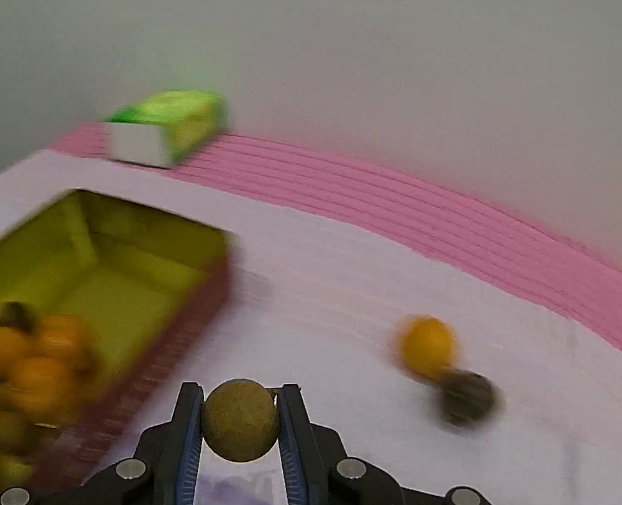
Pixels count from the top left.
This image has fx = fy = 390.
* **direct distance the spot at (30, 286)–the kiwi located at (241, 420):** 26.3 centimetres
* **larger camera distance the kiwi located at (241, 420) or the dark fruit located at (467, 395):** the dark fruit
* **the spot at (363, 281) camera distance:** 30.1 centimetres
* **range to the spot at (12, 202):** 35.7 centimetres
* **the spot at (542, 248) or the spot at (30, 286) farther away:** the spot at (542, 248)
